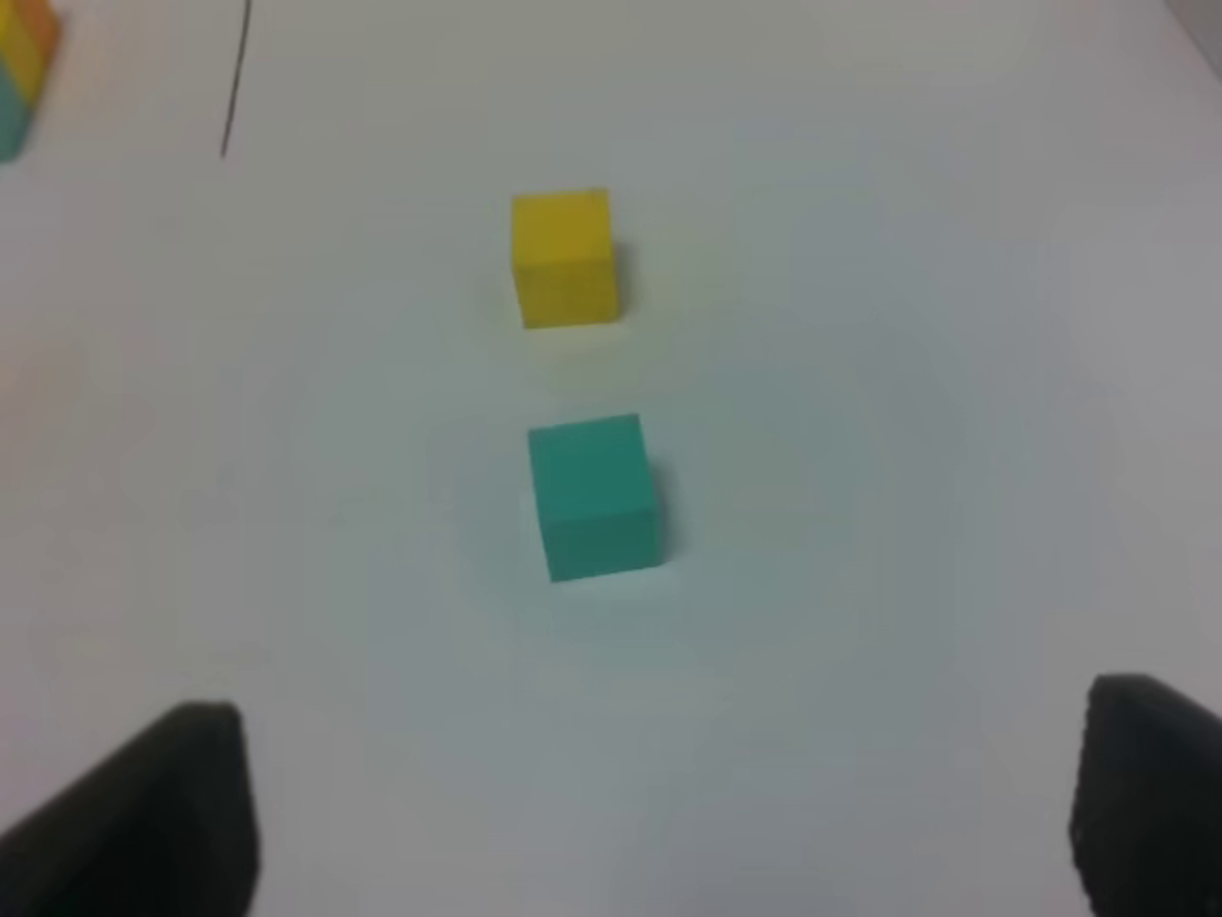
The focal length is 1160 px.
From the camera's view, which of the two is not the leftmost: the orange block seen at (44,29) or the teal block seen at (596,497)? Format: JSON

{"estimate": "the teal block"}

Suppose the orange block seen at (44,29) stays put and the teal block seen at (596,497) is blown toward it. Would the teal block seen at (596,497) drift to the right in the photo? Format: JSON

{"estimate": "no"}

